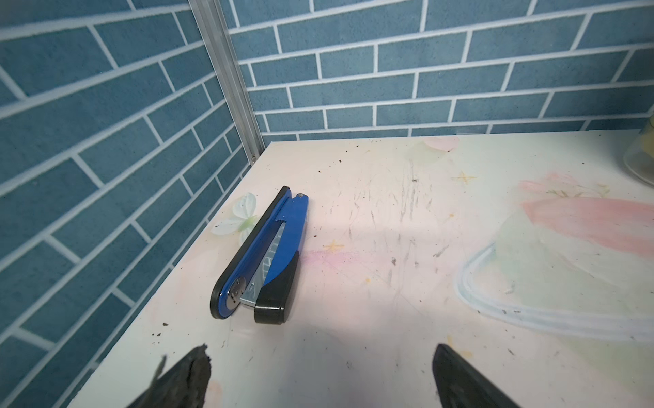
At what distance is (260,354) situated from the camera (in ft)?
0.601

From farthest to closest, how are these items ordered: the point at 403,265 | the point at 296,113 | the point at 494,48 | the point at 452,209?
the point at 296,113 > the point at 494,48 > the point at 452,209 > the point at 403,265

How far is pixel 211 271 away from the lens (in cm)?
25.1

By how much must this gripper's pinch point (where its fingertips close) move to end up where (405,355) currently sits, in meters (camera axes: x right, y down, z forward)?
(0.063, 0.044, 0.073)

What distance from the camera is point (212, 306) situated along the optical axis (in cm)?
18.3

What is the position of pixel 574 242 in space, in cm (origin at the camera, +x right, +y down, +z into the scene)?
(23.6, 2.0, 21.1)

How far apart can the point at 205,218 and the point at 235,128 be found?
0.604 feet

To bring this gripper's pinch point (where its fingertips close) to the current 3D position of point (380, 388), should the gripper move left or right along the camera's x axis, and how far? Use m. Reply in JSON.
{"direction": "right", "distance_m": 0.042}

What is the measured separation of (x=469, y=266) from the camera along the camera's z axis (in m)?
0.210

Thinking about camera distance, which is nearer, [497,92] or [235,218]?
[235,218]

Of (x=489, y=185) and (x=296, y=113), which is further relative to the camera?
(x=296, y=113)

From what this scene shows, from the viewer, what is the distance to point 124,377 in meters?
0.187

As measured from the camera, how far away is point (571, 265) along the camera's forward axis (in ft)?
0.646

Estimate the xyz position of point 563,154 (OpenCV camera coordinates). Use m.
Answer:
(0.326, -0.081, 0.306)

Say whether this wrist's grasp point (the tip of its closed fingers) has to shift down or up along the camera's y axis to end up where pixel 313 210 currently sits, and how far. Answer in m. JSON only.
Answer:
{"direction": "up", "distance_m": 0.059}

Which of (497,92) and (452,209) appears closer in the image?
(452,209)

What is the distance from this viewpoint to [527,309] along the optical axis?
0.178m

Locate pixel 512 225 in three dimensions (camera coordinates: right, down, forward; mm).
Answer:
(197, 6, 234)

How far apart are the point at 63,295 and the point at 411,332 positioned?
1.094 ft

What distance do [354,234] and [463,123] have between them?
11.29 inches

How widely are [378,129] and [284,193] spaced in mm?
240

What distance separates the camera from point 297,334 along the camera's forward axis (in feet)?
0.621

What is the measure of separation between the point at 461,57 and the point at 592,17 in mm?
140

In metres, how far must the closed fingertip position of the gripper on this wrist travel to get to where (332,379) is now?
0.091

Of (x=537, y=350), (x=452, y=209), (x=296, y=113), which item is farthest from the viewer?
(x=296, y=113)

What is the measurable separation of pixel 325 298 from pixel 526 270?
17.8 cm

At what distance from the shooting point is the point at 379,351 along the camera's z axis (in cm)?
17.3
